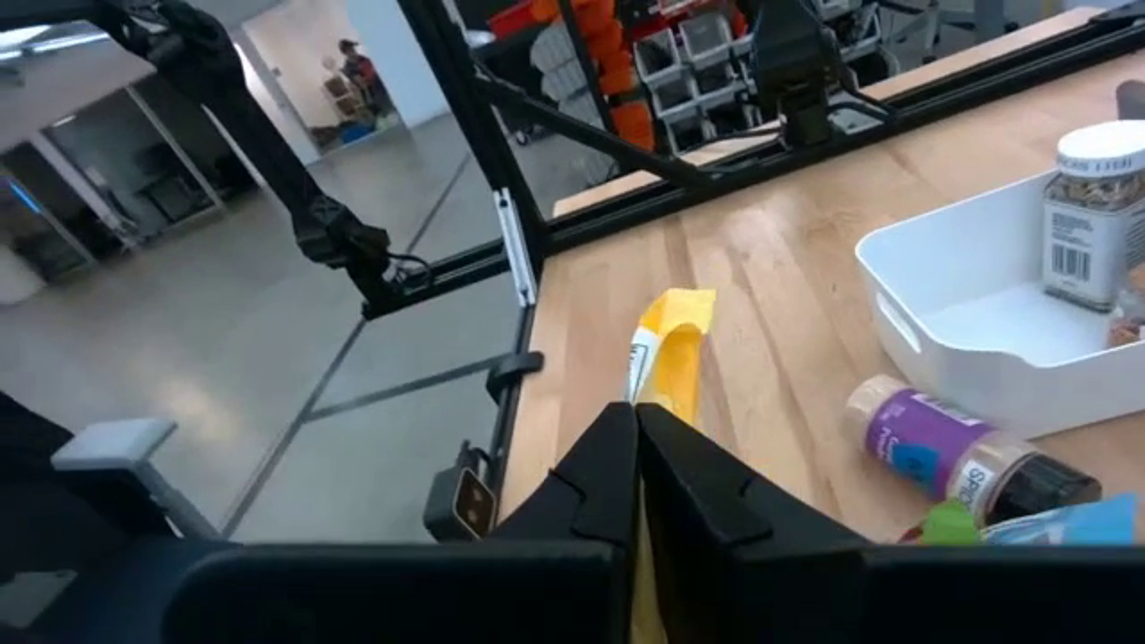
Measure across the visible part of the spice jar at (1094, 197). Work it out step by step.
True size ≈ 11.2 cm
Edges: (1094, 126), (1094, 308)
Size in pixels = 308 - 126 = 182 px
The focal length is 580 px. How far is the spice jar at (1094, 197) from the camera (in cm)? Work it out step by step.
Depth = focal length * true size / size in pixels = 580 * 11.2 / 182 = 35.7 cm
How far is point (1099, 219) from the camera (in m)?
0.330
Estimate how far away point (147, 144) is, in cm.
488.5
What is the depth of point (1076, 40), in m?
0.637
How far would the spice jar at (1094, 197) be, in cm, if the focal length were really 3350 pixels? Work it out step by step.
Depth = focal length * true size / size in pixels = 3350 * 11.2 / 182 = 206.2 cm
